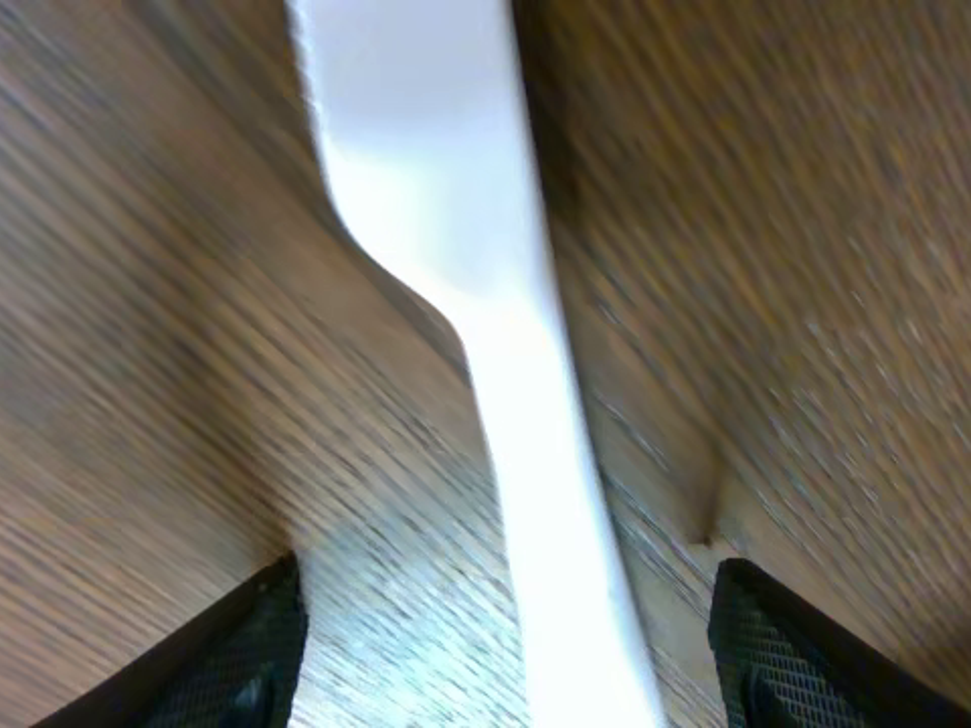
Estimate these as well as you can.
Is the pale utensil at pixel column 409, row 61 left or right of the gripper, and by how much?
10 millimetres to the left
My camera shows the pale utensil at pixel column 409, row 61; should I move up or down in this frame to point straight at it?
up
